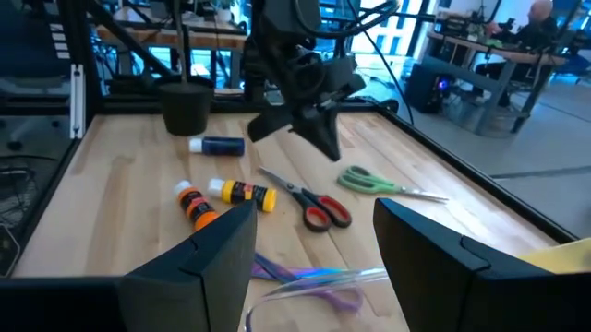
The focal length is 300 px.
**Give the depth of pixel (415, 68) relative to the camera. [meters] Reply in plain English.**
I'd estimate 3.514 meters.

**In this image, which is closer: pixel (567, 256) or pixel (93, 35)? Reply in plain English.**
Going with pixel (567, 256).

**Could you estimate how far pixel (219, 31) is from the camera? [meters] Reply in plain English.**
1.582 meters or so.

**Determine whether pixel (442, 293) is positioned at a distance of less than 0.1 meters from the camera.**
yes

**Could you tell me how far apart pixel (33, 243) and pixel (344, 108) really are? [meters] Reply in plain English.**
Straight line: 0.718 meters.

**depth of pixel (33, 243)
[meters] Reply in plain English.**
Roughly 0.348 meters from the viewpoint.

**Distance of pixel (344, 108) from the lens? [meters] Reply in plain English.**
Approximately 0.855 meters.

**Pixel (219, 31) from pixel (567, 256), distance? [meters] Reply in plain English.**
Roughly 1.632 meters in a straight line.

